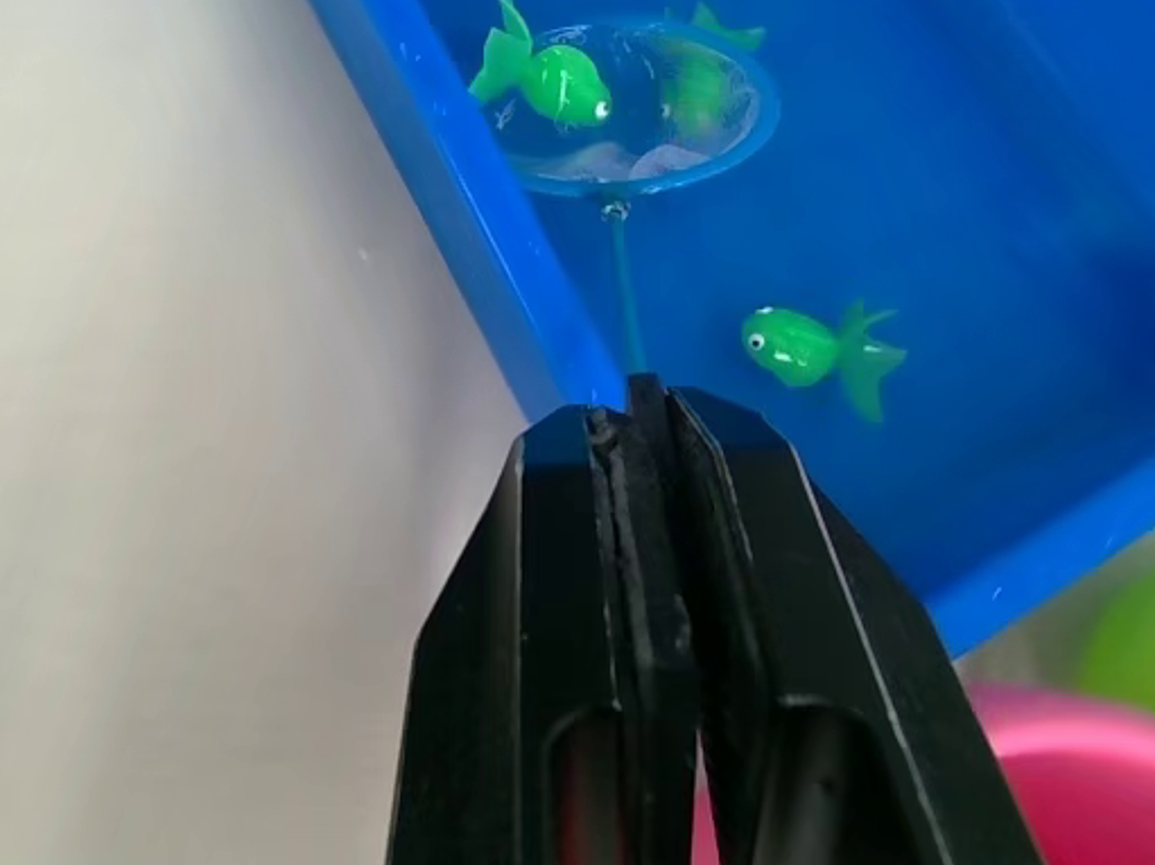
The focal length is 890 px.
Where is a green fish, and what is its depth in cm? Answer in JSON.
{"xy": [552, 77], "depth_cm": 21.0}
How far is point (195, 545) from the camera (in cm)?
19.5
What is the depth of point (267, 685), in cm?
18.9
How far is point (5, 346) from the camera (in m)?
0.20
